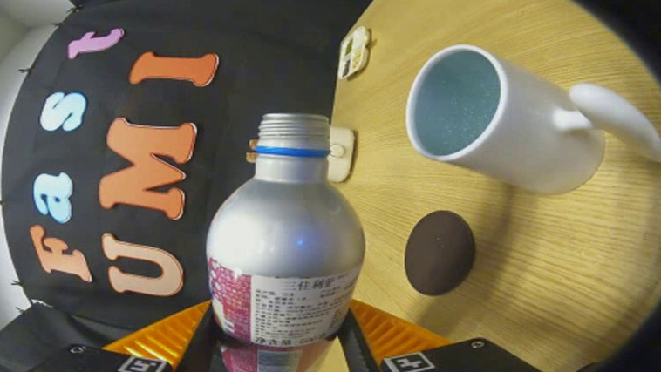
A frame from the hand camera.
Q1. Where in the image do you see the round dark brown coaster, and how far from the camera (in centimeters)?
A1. (x=439, y=252), 27 centimeters

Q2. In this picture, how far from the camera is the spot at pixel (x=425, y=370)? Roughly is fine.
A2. roughly 7 centimeters

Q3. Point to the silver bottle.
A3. (x=285, y=227)

